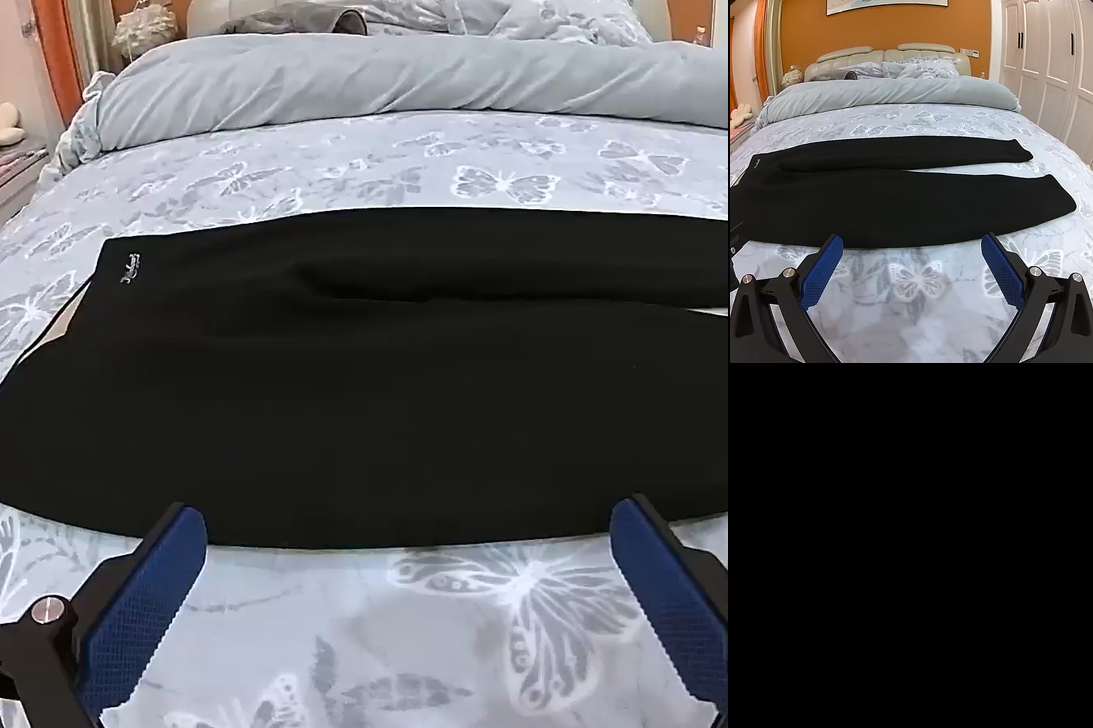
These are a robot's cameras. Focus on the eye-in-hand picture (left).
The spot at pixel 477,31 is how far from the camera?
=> Close to 108.7 cm.
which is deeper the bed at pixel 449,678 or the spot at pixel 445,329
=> The spot at pixel 445,329, by depth.
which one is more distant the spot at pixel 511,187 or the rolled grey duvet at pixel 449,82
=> The rolled grey duvet at pixel 449,82 lies farther out.
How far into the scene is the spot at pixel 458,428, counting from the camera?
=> Maybe 26.9 cm.
